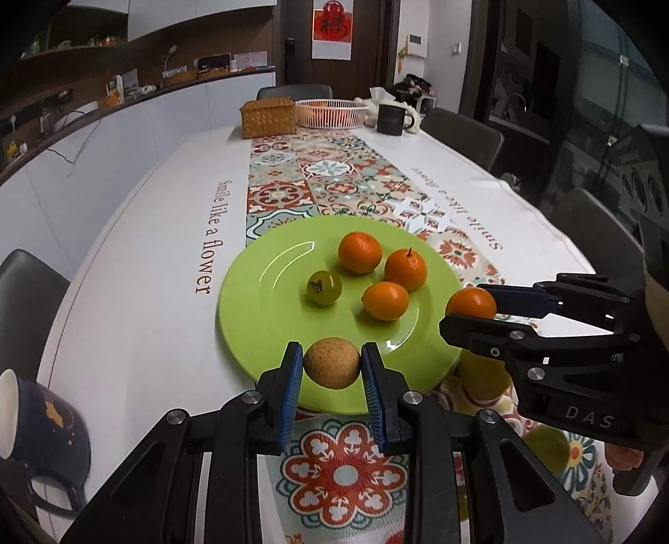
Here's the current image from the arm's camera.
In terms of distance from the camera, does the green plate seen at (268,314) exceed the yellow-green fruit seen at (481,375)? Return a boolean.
true

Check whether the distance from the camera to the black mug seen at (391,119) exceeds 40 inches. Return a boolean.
false

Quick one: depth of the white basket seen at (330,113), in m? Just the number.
0.644

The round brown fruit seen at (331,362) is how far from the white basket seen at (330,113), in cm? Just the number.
76.2

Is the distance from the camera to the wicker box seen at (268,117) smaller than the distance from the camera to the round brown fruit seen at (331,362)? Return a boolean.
false

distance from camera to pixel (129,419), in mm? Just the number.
140

